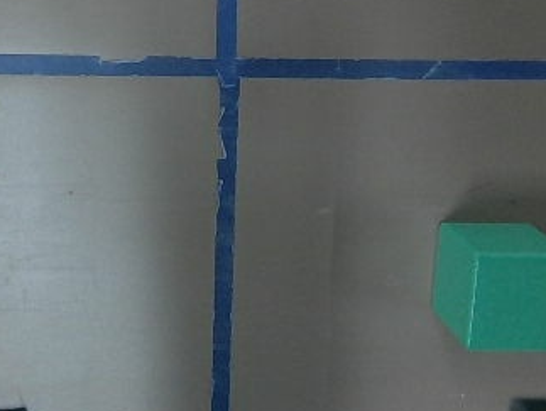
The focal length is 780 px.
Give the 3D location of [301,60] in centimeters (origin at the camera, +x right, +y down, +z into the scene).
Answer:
(1.4, -7.3, 39.0)

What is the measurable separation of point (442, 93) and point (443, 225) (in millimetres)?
69

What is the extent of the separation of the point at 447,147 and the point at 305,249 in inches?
3.55

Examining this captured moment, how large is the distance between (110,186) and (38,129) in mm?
47

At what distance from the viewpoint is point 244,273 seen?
16.44 inches

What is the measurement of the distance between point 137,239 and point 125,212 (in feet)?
0.052

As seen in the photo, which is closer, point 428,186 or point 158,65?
point 158,65

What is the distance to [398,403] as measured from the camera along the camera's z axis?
451 millimetres

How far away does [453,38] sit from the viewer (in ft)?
1.307

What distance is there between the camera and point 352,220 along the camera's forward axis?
418 millimetres

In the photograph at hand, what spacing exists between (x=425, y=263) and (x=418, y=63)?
10.7cm

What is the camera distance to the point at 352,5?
38.7 cm

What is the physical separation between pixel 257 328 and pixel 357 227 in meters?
0.076

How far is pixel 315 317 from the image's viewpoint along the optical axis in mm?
430

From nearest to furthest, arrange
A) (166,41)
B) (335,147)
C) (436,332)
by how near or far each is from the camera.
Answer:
(166,41) → (335,147) → (436,332)

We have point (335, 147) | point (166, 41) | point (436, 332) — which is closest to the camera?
point (166, 41)

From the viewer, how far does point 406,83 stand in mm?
402

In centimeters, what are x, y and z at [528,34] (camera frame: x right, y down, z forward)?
(12.8, -8.7, 40.3)

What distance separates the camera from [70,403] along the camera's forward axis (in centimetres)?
42.4

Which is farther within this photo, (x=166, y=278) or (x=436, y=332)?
(x=436, y=332)

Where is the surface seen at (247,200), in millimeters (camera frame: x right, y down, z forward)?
(-13, -3, 407)

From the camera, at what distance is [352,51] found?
1.289 feet
